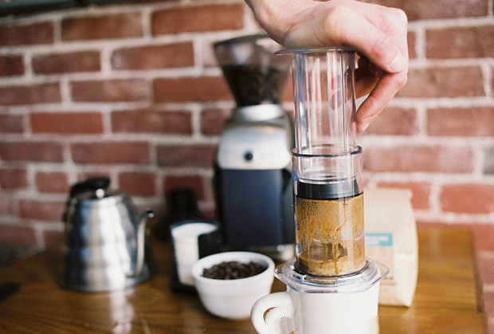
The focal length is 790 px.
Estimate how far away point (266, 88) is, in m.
1.248
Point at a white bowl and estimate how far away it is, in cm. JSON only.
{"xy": [233, 289], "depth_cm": 104.0}
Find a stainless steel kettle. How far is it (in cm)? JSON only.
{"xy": [103, 239], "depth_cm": 118.7}
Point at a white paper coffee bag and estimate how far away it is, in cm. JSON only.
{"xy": [393, 241], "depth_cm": 106.8}
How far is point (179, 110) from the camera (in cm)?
149.4
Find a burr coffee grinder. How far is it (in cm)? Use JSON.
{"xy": [255, 150], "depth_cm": 120.9}
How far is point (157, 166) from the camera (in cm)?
153.9
